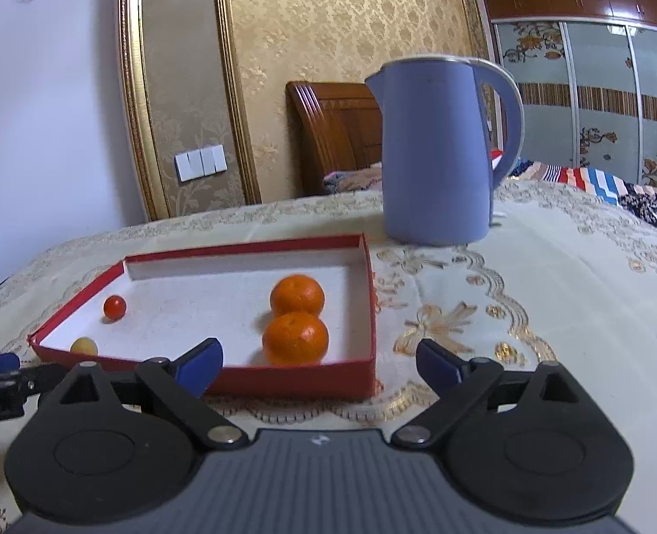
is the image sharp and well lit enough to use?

Yes, the tabletop is evenly lit and the main objects are clear.

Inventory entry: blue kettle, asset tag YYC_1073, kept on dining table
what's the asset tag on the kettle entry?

YYC_1073

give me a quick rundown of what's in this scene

A table with an embroidered cream cloth holds a shallow red-rimmed box with a few round fruits in it, and a blue kettle stands behind it. A black gripper reaches in from the bottom of the frame. Behind the table there's a wooden chair back, patterned wallpaper and frosted sliding panels.

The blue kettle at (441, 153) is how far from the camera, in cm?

Looks like 33.9 centimetres.

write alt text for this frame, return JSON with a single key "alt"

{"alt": "Black robot gripper in front of a red-rimmed box of small fruits and a blue kettle on an embroidered tablecloth"}

